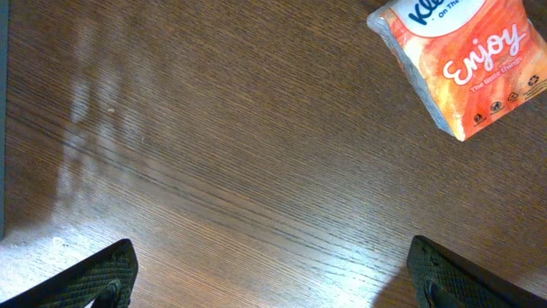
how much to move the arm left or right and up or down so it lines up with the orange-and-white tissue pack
Right: 0.083 m / up: 0.062 m

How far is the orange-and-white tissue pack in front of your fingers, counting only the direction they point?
0.054 m

